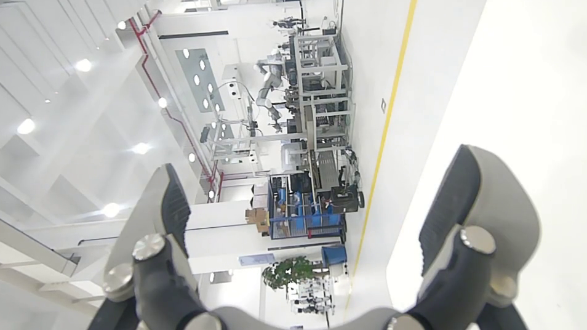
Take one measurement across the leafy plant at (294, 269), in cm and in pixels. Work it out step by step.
Real size ≈ 114.1 cm
Edge pixels: (263, 280), (312, 264)
Size in pixels = √((312 − 263)² + (280 − 264)²) = 52 px
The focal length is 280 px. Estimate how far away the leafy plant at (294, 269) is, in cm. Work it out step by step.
Distance from the camera = focal length × real size / size in pixels = 280 × 114.1 / 52 = 614.4 cm
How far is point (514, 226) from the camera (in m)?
0.077
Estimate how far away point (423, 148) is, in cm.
210.0
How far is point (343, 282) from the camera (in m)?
5.936
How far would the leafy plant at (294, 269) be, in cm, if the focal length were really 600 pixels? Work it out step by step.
Distance from the camera = focal length × real size / size in pixels = 600 × 114.1 / 52 = 1316.5 cm
